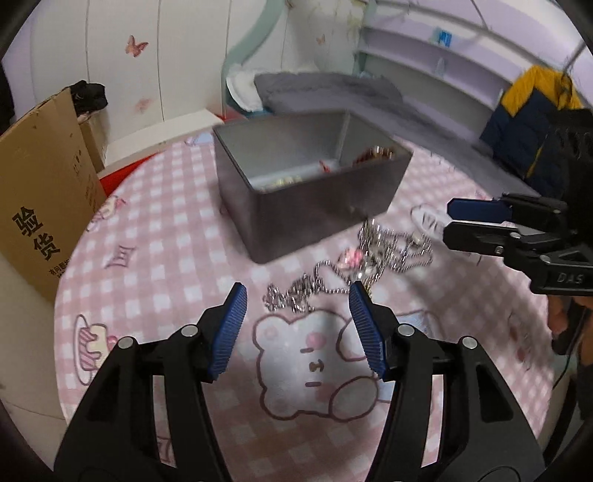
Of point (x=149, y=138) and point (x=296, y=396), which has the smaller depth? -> point (x=296, y=396)
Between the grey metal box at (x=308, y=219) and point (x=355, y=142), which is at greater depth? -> point (x=355, y=142)
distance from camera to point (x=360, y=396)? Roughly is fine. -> 4 in
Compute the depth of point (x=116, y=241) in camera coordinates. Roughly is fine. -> 6 in
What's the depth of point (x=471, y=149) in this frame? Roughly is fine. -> 35 in
